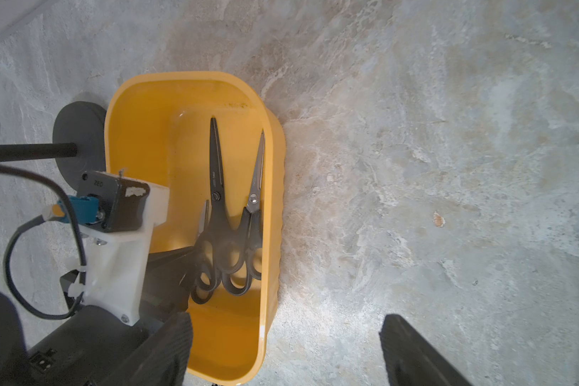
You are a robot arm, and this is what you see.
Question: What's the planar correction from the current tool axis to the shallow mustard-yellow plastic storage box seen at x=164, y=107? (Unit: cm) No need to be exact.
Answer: Left 13 cm; up 5 cm.

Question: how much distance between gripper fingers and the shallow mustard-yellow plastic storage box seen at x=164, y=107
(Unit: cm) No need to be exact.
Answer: 24 cm.

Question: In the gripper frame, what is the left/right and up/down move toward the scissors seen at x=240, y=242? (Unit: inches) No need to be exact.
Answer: Left 2 in; down 3 in.

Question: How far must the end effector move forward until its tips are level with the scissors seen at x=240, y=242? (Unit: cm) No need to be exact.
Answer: 15 cm.

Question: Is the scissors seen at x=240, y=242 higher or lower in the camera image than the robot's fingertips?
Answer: Higher.

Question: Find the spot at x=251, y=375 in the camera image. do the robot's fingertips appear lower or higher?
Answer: Higher.

